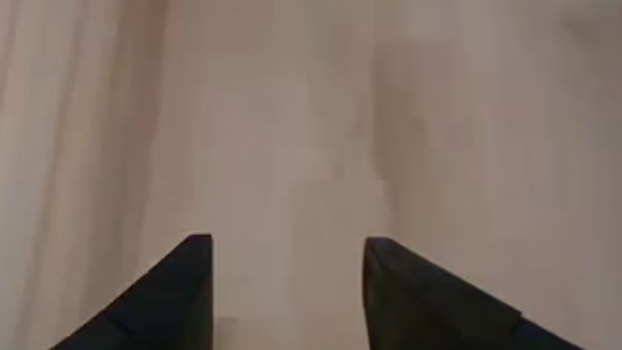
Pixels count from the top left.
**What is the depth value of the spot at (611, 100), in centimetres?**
31.3

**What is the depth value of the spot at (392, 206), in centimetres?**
29.7

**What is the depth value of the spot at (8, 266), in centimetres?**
29.0

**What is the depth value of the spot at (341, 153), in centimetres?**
30.7

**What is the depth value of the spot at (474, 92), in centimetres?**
31.7

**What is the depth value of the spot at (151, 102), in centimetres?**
32.1

